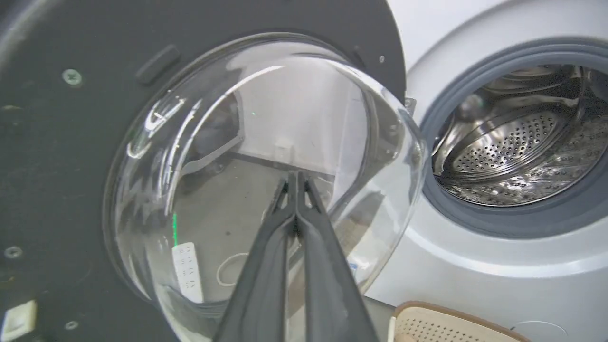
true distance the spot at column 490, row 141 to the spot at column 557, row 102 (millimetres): 178
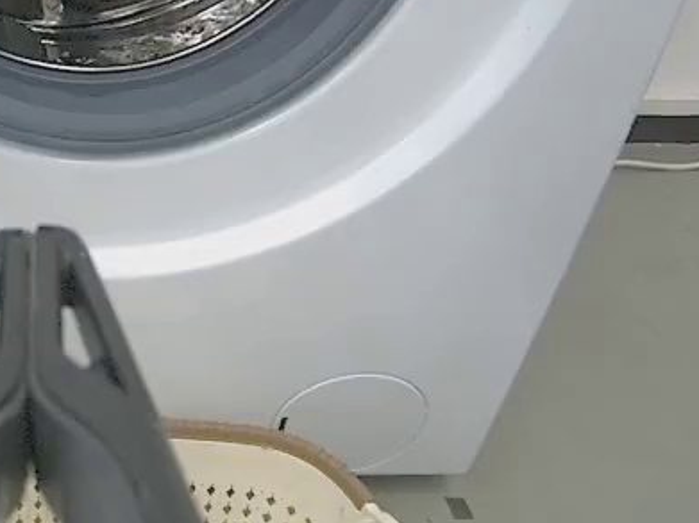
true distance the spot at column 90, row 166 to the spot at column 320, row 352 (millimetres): 211
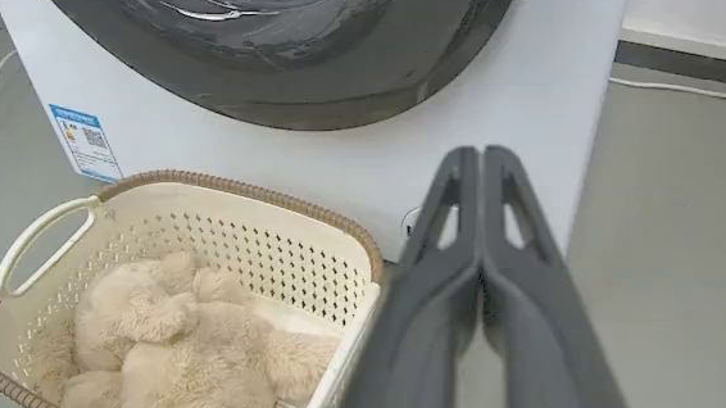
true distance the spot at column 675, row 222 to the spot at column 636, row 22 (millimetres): 360
